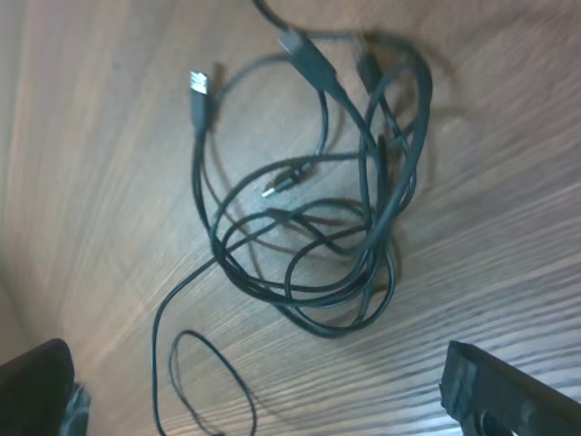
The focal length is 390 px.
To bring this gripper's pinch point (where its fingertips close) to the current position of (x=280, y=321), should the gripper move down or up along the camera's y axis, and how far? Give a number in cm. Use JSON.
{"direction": "down", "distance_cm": 4.6}

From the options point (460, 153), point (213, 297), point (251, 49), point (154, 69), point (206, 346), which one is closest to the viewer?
point (460, 153)

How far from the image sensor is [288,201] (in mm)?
267

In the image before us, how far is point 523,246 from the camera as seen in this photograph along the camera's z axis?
0.186 meters

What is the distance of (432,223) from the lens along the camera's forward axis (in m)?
0.209

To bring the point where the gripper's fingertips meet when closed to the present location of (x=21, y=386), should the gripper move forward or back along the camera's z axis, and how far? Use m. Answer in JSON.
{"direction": "back", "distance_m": 0.024}

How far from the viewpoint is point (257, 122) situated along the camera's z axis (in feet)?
0.872

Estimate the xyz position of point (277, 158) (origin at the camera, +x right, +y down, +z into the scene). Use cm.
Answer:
(-0.9, -4.0, 26.3)

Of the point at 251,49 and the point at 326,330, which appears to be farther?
the point at 326,330

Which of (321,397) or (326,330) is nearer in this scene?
(326,330)

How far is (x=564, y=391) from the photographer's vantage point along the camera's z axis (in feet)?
0.629

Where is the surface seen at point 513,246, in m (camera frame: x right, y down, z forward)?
(0.103, 0.013, 0.188)

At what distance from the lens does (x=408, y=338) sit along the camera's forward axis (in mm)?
237

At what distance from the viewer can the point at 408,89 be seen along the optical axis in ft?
0.651

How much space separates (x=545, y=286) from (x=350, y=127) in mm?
122

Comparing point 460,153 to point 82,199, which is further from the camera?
point 82,199

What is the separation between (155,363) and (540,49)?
1.563ft

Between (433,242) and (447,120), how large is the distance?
0.063 meters

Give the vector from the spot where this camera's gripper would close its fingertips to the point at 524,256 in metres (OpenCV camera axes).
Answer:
(0.114, -0.017, 0.092)

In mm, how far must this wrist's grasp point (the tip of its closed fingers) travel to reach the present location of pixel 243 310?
242

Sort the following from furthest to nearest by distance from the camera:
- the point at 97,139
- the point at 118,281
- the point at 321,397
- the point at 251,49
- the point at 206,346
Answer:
the point at 118,281, the point at 97,139, the point at 206,346, the point at 321,397, the point at 251,49

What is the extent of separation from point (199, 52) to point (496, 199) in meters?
0.219

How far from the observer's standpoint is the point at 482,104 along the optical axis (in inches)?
7.11

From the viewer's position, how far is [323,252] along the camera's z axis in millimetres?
260

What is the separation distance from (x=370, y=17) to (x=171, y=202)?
23.4 centimetres

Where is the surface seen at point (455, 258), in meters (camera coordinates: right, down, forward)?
(0.084, 0.021, 0.207)

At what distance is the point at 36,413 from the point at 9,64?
0.590 meters
